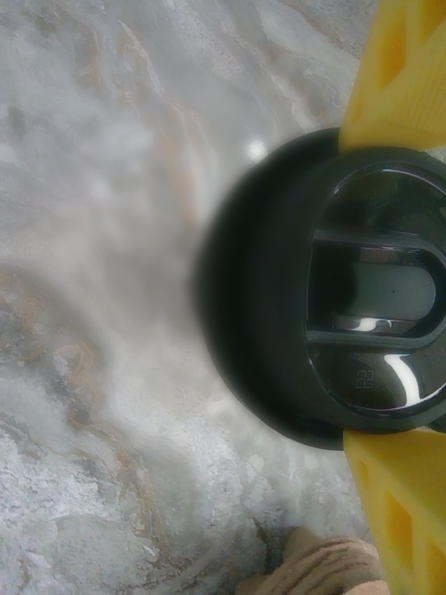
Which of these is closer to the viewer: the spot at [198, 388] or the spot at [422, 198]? spot at [422, 198]
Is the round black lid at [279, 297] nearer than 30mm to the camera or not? no
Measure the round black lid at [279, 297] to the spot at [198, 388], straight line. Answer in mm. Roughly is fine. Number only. 147
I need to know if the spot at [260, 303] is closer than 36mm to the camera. no
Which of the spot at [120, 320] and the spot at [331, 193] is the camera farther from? spot at [120, 320]
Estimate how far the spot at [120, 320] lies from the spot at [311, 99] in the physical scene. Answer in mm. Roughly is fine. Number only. 175
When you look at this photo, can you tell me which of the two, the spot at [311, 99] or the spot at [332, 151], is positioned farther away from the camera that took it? spot at [311, 99]
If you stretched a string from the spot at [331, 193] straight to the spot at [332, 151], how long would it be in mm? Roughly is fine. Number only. 25
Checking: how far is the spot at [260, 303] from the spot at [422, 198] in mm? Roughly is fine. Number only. 48
